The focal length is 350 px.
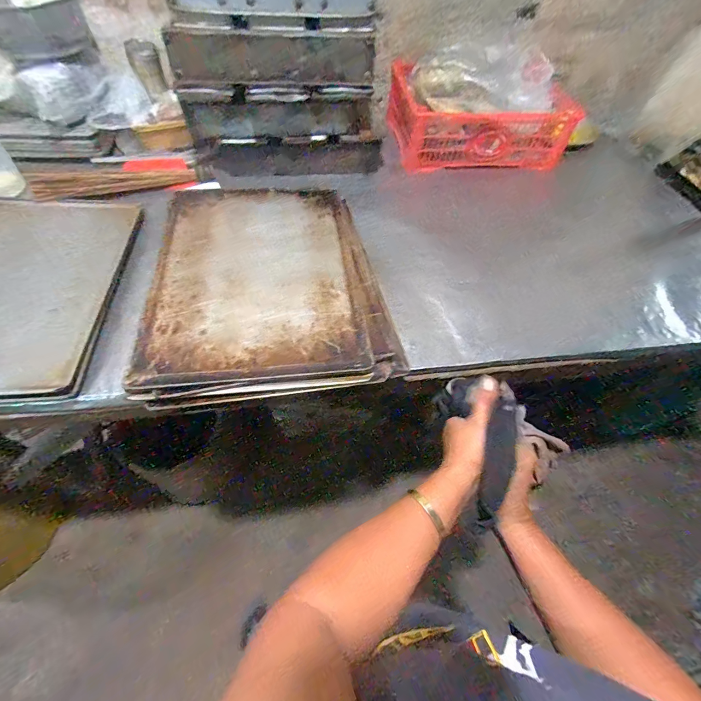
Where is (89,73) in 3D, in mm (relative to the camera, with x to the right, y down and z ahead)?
(-575, -612, 765)

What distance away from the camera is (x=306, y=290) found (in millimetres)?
567

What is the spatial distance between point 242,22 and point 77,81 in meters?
0.423

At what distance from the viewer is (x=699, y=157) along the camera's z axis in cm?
94.8

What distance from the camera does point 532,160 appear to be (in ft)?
3.160

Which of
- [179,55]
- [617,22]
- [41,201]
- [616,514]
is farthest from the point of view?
[616,514]

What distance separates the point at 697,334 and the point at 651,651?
23.75 inches

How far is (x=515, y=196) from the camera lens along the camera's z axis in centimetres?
94.4

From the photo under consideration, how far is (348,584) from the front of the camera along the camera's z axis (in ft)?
1.030

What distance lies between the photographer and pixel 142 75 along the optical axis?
2.715 ft

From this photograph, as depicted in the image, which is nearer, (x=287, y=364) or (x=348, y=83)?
(x=287, y=364)

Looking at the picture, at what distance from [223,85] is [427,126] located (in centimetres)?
47.8

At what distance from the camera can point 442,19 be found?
2.901 ft

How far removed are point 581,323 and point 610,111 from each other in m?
0.981

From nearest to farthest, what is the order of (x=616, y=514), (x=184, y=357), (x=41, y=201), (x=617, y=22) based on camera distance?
(x=184, y=357) → (x=41, y=201) → (x=617, y=22) → (x=616, y=514)

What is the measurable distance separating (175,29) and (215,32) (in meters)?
0.066

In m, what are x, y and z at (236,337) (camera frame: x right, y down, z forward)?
(-0.165, -0.018, 0.505)

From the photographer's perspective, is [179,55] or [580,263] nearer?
[179,55]

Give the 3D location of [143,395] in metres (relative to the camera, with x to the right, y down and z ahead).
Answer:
(-0.268, 0.058, 0.448)

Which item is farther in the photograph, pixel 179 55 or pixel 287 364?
pixel 179 55

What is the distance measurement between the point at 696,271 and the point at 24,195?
4.686 ft

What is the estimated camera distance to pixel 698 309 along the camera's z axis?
0.698 metres

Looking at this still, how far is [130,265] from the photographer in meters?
0.627
